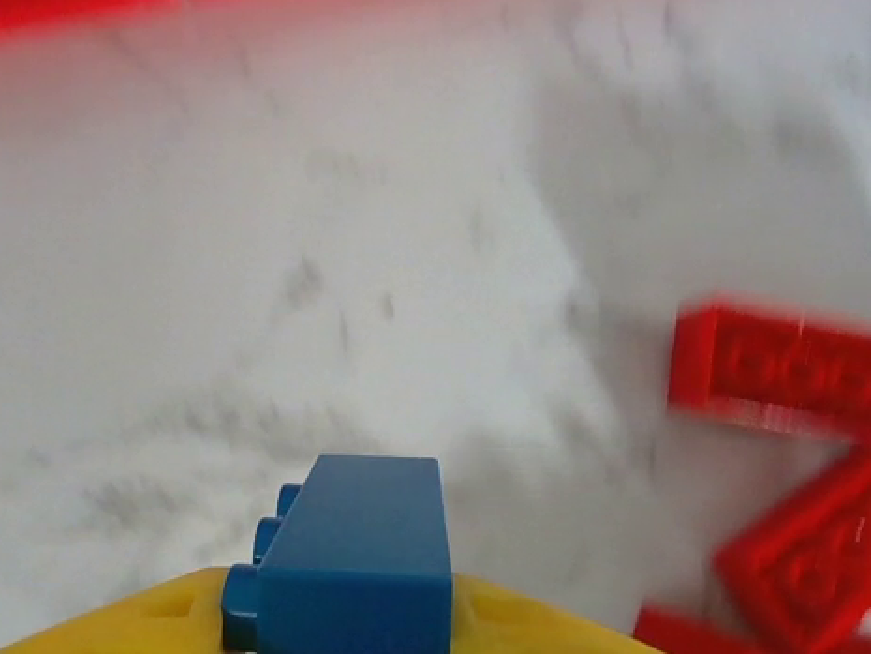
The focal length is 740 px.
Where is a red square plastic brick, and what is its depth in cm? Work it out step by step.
Location: (770, 370)
Edge pixels: (781, 432), (800, 315)
Apparent size = √((800 − 781)² + (432 − 315)²) = 119 px
Real size ≈ 3.5 cm
Distance = focal length × real size / apparent size = 740 × 3.5 / 119 = 21.8 cm
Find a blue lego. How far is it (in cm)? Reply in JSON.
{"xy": [341, 602], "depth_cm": 7.4}
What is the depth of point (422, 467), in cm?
11.5
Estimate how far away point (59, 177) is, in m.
0.213
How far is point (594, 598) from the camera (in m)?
0.220
